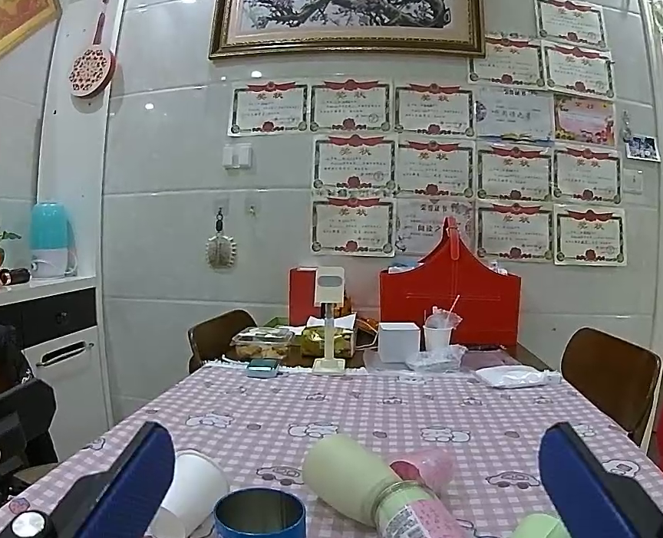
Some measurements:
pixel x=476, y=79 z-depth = 1.48 metres.
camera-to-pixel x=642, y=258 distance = 1.43 metres.
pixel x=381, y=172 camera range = 1.54 metres.
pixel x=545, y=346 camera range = 1.49 metres.
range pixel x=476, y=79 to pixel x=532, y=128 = 0.25 metres.
